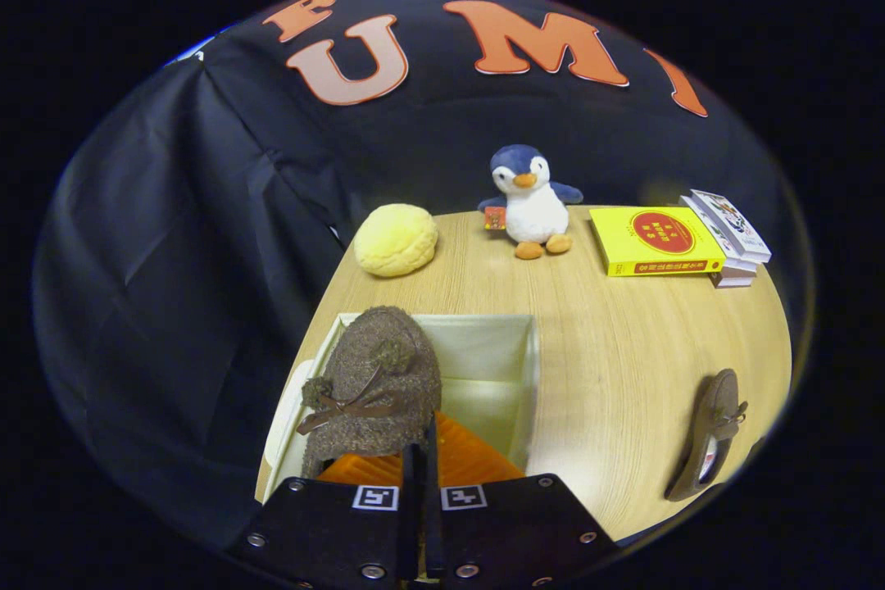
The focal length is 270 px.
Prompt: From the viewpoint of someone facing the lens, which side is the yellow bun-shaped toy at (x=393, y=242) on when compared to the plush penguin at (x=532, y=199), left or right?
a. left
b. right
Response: b.

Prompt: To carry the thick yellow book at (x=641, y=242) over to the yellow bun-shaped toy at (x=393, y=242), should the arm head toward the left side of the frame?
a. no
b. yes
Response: b.

